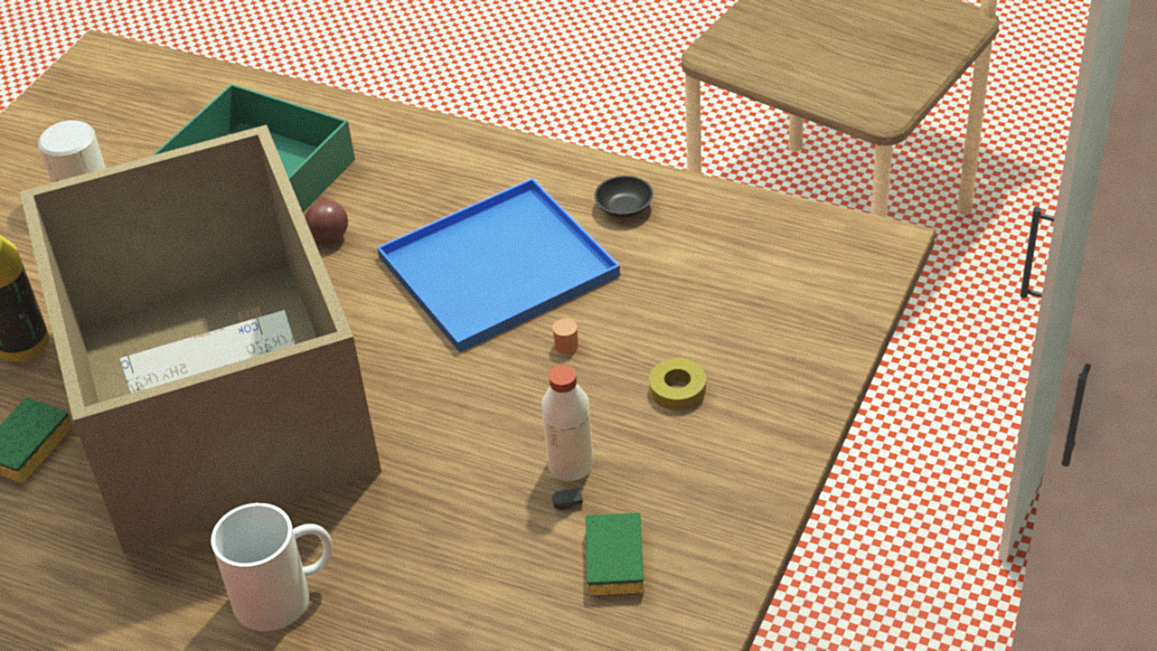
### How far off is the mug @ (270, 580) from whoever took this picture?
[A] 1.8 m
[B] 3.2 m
A

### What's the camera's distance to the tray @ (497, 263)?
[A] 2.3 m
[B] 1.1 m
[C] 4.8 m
A

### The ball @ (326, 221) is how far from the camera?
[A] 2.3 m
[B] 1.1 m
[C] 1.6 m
A

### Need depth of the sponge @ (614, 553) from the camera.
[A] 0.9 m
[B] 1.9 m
B

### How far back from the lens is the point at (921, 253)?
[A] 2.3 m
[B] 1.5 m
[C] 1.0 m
A

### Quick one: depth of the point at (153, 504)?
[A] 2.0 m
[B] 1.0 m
A

